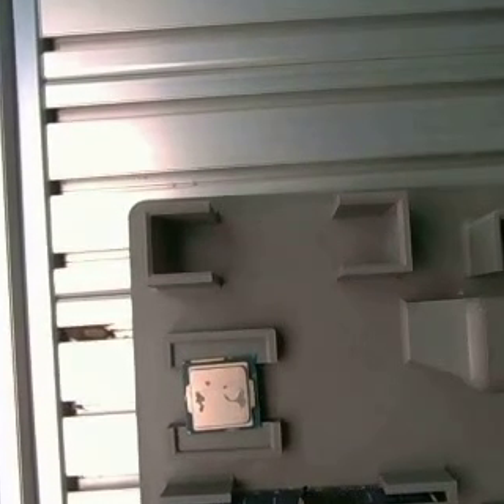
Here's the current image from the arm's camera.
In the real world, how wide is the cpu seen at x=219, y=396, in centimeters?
Close to 3.6 centimeters.

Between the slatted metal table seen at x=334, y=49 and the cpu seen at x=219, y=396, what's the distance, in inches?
The distance is about 7.7 inches.

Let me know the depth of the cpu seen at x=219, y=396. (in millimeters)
The cpu seen at x=219, y=396 sits about 313 millimeters away.

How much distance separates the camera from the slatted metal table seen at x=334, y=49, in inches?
Its depth is about 13.5 inches.

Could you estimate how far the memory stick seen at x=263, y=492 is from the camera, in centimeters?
Roughly 32.3 centimeters from the viewpoint.

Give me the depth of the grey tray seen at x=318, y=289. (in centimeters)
Depth: 32.9 centimeters.

